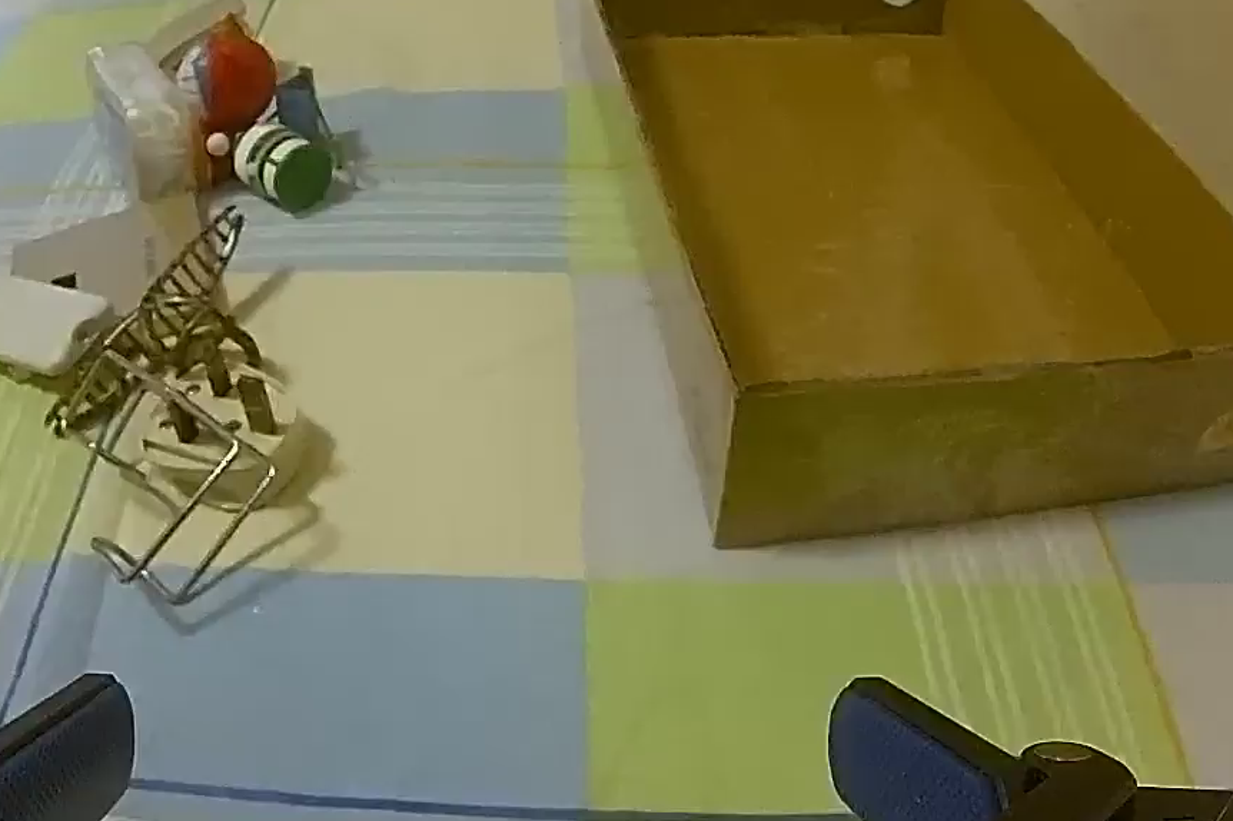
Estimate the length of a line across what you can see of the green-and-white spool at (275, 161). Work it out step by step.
Actual span: about 4.5 cm
Opposite edges: (238, 140), (328, 191)
Span in the image = sqrt((328 - 238)^2 + (191 - 140)^2) = 103 px
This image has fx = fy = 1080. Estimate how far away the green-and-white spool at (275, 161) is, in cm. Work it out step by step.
Depth = focal length * actual span / span in the image = 1080 * 4.5 / 103 = 47.2 cm
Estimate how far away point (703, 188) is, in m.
0.441
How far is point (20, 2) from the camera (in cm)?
65.9
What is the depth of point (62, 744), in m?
0.106
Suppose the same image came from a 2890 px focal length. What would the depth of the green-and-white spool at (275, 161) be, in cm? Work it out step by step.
Depth = focal length * actual span / span in the image = 2890 * 4.5 / 103 = 126.3 cm
